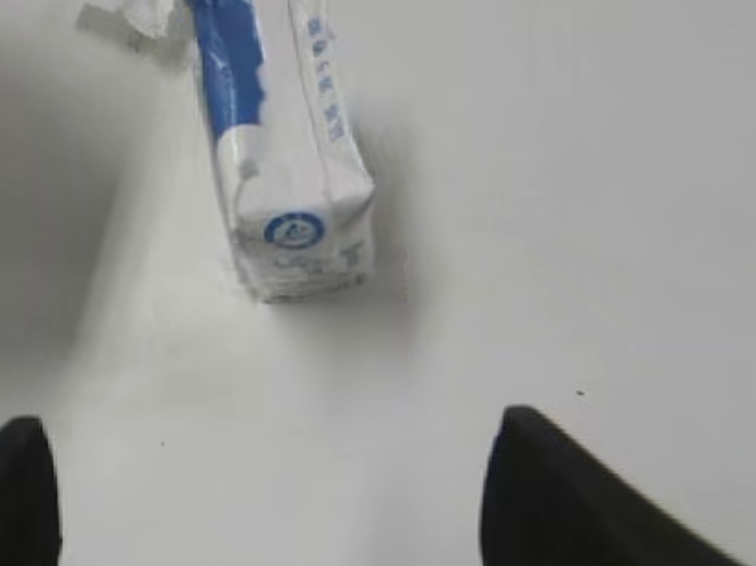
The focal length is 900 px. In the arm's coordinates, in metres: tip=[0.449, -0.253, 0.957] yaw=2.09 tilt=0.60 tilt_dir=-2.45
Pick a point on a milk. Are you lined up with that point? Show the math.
Milk: at (283, 131)
Where the gripper would land, going straight down: (325, 461)
Offset right in the picture ≈ -0.004 m
Offset up in the picture ≈ 0.076 m
Picture right, in the arm's axes = (cos(yaw), sin(yaw)) = (cos(2.09), sin(2.09)) = (-0.496, 0.868)
Picture up, in the arm's axes = (-sin(yaw), cos(yaw)) = (-0.868, -0.496)
Move = offset right * picture right + offset up * picture up = -0.004 * (-0.496, 0.868) + 0.076 * (-0.868, -0.496) = (-0.064, -0.041) m
Goal = tip + move = (0.449, -0.253) + (-0.064, -0.041) = (0.385, -0.294) m
Distance to move = sqrt((-0.064)^2 + (-0.041)^2) = 0.076 m
Lined up (within 0.02 m)? 0.076 >= 0.02, so no
